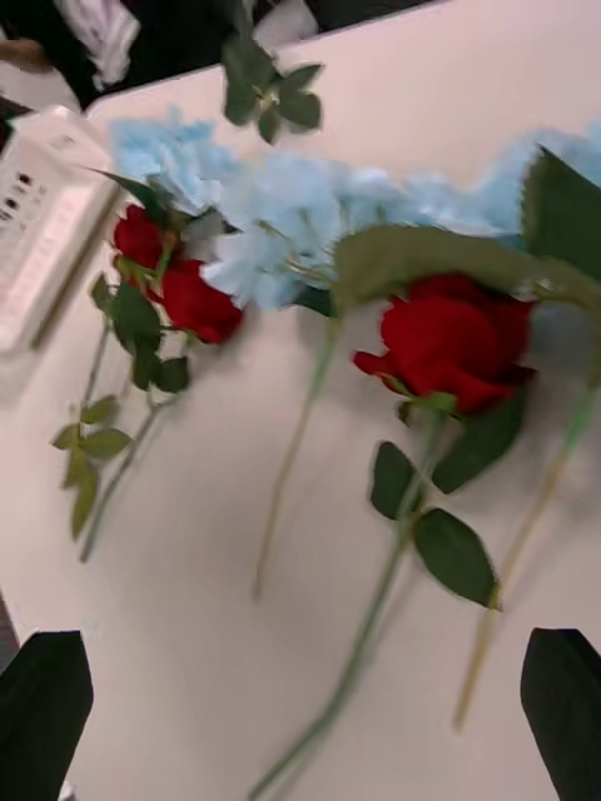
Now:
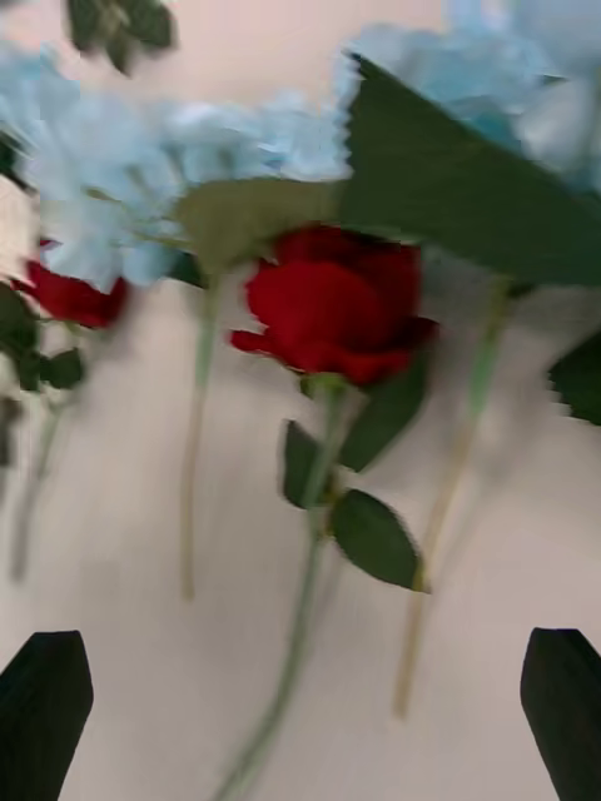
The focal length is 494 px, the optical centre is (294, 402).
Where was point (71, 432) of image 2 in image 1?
[165, 432]
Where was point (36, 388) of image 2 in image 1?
[146, 387]
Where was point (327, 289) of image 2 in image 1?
[456, 324]
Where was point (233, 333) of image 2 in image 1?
[356, 353]
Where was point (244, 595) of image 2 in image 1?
[314, 595]
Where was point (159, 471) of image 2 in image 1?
[247, 475]
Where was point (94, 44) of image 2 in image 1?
[248, 119]
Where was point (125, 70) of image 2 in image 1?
[271, 141]
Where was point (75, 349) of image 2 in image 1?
[185, 358]
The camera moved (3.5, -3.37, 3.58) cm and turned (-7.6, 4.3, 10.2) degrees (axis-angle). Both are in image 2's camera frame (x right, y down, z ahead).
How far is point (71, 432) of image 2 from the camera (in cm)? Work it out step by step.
Match in image 1: (165, 432)
Lens distortion: small
Without the rotation = (165, 432) rotated by (7.6, -4.3, -10.2) degrees = (127, 393)
Shift in x = 127 - 71 = 56 px
Pixels from centre = 127 - 294 = -167 px
Depth = (focal length * move right - pixels from centre * move ahead) / shift = (494 * 3.5 - (-167) * 3.58) / 56 = (1729 - (-597.86)) / 56 = 2326.86 / 56 = 41.6 cm
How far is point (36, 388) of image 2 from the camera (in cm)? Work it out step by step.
Match in image 1: (146, 387)
Lens distortion: small
Without the rotation = (146, 387) rotated by (7.6, -4.3, -10.2) degrees = (97, 351)
Shift in x = 97 - 36 = 61 px
Pixels from centre = 97 - 294 = -197 px
Depth = (focal length * move right - pixels from centre * move ahead) / shift = (494 * 3.5 - (-197) * 3.58) / 61 = (1729 - (-705.26)) / 61 = 2434.26 / 61 = 39.9 cm
